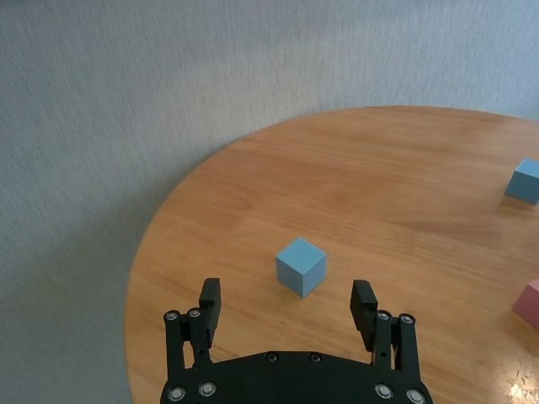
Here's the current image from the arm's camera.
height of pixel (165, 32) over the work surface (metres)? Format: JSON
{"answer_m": 0.160}
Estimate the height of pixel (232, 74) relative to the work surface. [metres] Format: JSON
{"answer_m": 0.093}
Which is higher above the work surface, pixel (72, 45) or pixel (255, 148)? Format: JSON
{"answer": "pixel (72, 45)"}
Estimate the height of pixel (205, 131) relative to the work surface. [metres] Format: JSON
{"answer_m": 0.028}
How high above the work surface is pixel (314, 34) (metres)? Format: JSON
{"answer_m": 0.117}
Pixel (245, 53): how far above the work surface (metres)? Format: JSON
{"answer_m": 0.115}
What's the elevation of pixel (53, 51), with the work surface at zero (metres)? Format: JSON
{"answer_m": 0.164}
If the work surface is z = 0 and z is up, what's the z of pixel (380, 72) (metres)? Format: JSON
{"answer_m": 0.025}
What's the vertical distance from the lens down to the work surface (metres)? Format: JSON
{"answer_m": 0.232}
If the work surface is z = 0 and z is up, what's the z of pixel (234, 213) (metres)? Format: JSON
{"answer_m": 0.000}
